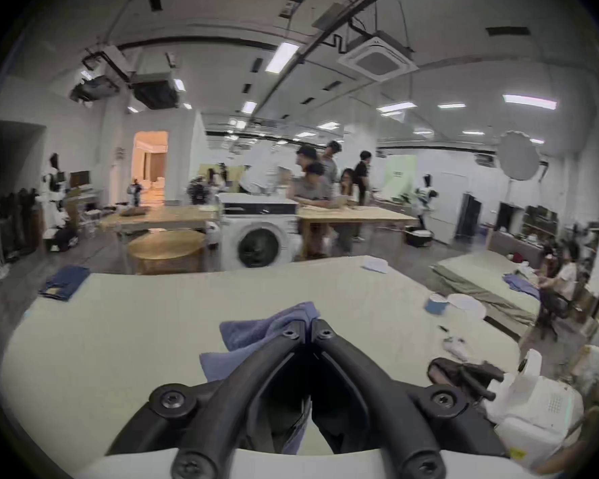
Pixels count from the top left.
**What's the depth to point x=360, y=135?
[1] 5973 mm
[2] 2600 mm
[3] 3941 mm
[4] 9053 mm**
[1] 5973 mm

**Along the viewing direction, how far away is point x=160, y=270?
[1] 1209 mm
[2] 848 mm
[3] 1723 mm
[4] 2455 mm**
[3] 1723 mm

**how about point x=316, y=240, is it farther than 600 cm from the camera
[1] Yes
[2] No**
[2] No

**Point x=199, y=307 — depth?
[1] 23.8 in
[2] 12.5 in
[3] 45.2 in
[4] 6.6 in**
[1] 23.8 in

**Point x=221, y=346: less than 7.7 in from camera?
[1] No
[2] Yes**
[1] No

